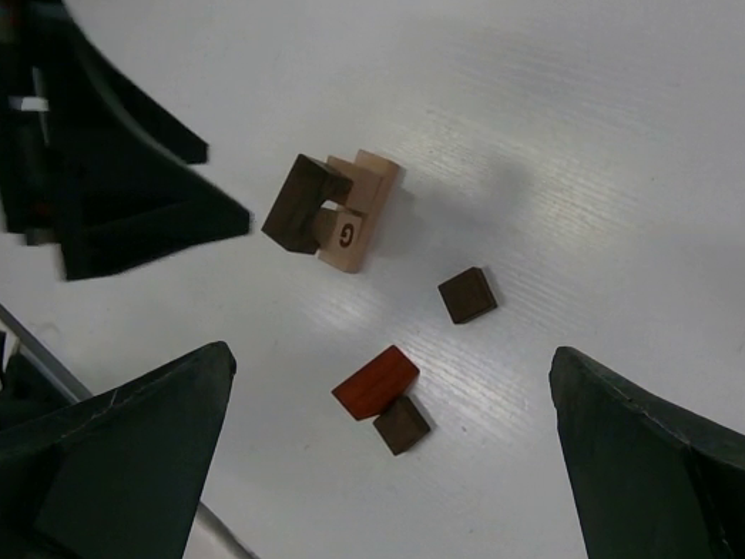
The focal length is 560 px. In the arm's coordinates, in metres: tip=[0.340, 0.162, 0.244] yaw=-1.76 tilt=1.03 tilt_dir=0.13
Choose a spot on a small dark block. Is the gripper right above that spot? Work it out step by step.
Small dark block: pixel (469, 297)
Going straight down, the gripper lands at: (577, 342)
Offset right in the picture ~ -0.067 m
Offset up in the picture ~ 0.030 m
Picture right, in the arm's axes = (cos(yaw), sin(yaw)) = (cos(-1.76), sin(-1.76)) = (-0.188, -0.982)
Picture up, in the arm's axes = (-sin(yaw), cos(yaw)) = (0.982, -0.188)
Move = offset right * picture right + offset up * picture up = -0.067 * (-0.188, -0.982) + 0.030 * (0.982, -0.188) = (0.042, 0.060) m
Goal = tip + move = (0.340, 0.162) + (0.042, 0.060) = (0.382, 0.222) m
Distance to move = sqrt(0.042**2 + 0.060**2) = 0.073 m
Lined up (within 0.02 m)? 0.073 >= 0.02, so no
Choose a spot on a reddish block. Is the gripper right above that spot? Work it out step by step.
Reddish block: pixel (386, 377)
Going straight down, the gripper lands at: (577, 342)
Offset right in the picture ~ -0.131 m
Offset up in the picture ~ -0.025 m
Picture right, in the arm's axes = (cos(yaw), sin(yaw)) = (cos(-1.76), sin(-1.76)) = (-0.188, -0.982)
Picture up, in the arm's axes = (-sin(yaw), cos(yaw)) = (0.982, -0.188)
Move = offset right * picture right + offset up * picture up = -0.131 * (-0.188, -0.982) + (-0.025) * (0.982, -0.188) = (0.000, 0.133) m
Goal = tip + move = (0.340, 0.162) + (0.000, 0.133) = (0.340, 0.295) m
Distance to move = sqrt(0.000**2 + 0.133**2) = 0.133 m
Lined up (within 0.02 m)? 0.133 >= 0.02, so no
